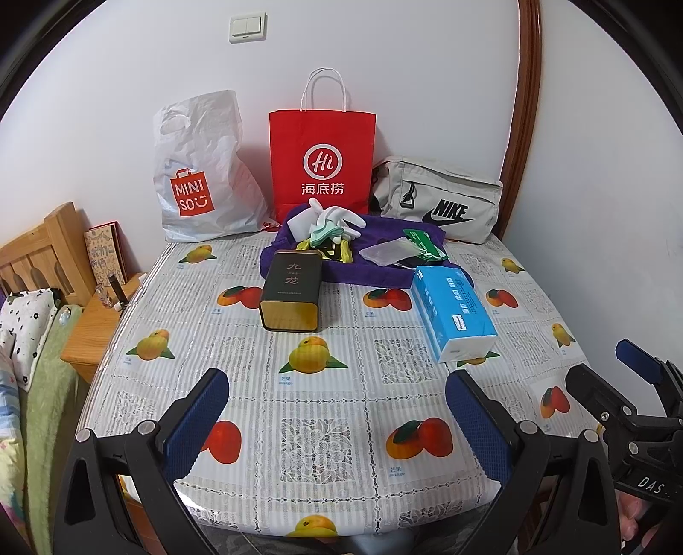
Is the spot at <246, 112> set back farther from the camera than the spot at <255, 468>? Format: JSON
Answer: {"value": true}
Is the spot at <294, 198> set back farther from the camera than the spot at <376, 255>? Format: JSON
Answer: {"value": true}
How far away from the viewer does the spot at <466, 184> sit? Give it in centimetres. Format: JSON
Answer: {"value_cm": 56}
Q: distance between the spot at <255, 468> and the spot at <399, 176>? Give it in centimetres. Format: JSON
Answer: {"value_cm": 62}
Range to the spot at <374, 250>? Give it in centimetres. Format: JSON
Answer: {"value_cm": 51}
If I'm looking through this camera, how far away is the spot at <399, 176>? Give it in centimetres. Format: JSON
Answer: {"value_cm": 56}
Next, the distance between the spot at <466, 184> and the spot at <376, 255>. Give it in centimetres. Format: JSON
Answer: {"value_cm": 33}
